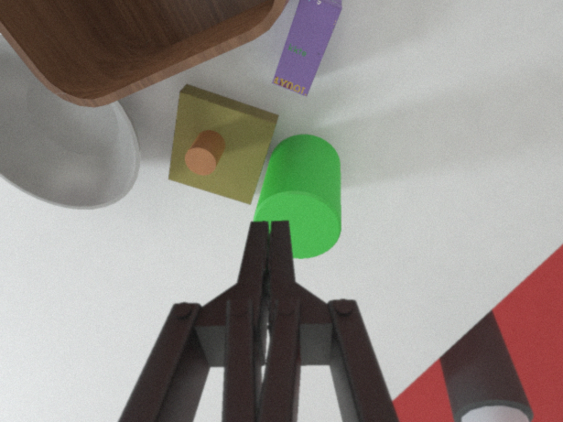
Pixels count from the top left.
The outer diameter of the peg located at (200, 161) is 2.1 centimetres.
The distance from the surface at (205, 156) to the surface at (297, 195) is 7.1 centimetres.
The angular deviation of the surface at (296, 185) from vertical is 0°.
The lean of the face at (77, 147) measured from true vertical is 90°.
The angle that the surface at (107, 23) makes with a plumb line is 0°.
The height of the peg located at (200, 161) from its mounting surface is 2.6 centimetres.
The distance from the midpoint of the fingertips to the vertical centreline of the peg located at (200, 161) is 7.1 centimetres.
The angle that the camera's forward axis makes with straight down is 39°.
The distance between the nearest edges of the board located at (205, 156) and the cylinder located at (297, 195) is 0.3 centimetres.
